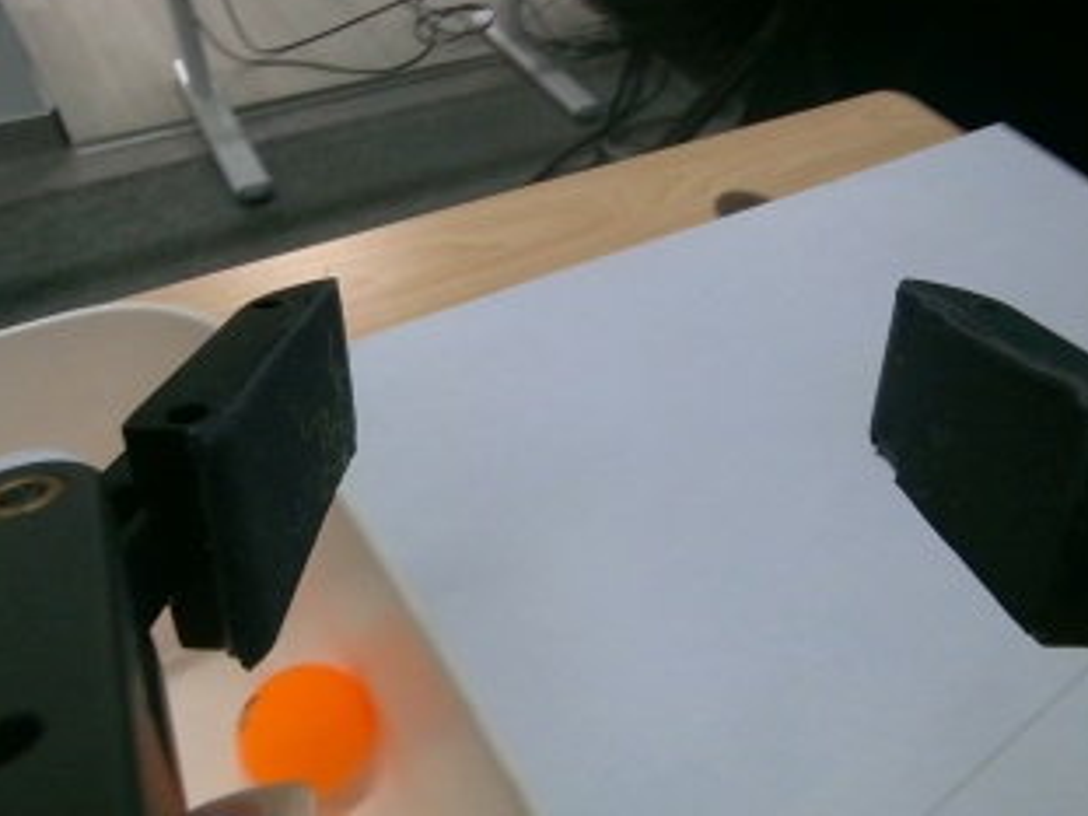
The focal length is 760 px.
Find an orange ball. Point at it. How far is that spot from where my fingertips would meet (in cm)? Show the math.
Where the fingertips would meet: pixel (599, 362), depth ≈ 10.8 cm
Orange ball: pixel (306, 730), depth ≈ 23.7 cm
Forward = object depth − fingertip depth = 23.7 − 10.8 = 12.9 cm
Right of the fingertips ≈ -8.6 cm
Down from the fingertips ≈ 10.9 cm
Distance = √(forward² + right² + down²) = √(12.9² + (-8.6)² + 10.9²) = 19.0 cm
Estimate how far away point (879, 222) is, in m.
0.502
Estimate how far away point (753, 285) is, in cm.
44.4
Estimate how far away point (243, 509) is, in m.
0.077
